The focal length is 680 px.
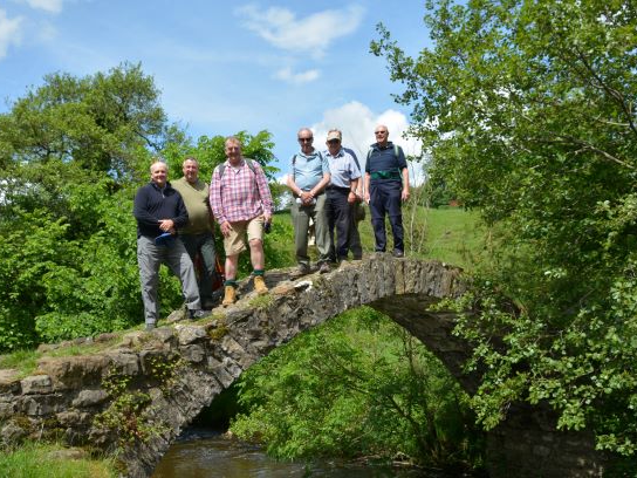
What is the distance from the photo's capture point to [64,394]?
5698 millimetres

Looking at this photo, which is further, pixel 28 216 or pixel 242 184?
pixel 28 216

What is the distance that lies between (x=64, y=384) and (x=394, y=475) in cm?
750

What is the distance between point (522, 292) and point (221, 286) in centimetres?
364

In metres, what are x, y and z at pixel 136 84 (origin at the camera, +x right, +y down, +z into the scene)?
(-6.76, -5.72, 25.21)

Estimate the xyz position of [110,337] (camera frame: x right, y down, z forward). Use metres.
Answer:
(-2.12, 1.01, 6.92)

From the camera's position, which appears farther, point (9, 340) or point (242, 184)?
point (9, 340)

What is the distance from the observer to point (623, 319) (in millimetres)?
6180

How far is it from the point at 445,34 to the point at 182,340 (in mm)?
6771

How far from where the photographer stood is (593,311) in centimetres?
659

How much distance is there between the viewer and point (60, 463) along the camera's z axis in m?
5.17

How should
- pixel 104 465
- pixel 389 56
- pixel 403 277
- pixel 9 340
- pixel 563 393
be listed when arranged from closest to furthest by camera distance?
pixel 104 465
pixel 563 393
pixel 403 277
pixel 389 56
pixel 9 340

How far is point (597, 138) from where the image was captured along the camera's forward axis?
6939 mm

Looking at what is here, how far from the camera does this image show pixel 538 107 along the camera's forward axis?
692 centimetres

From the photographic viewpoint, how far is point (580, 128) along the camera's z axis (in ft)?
22.7

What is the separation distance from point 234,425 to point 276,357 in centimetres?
336

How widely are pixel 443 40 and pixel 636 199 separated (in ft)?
17.7

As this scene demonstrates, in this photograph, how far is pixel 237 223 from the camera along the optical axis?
22.7 feet

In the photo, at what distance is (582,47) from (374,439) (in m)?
7.77

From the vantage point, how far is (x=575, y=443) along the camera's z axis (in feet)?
34.4

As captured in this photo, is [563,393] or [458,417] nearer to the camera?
[563,393]

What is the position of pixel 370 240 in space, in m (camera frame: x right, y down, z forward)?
(1.39, 0.05, 18.16)

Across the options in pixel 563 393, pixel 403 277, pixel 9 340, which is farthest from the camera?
pixel 9 340
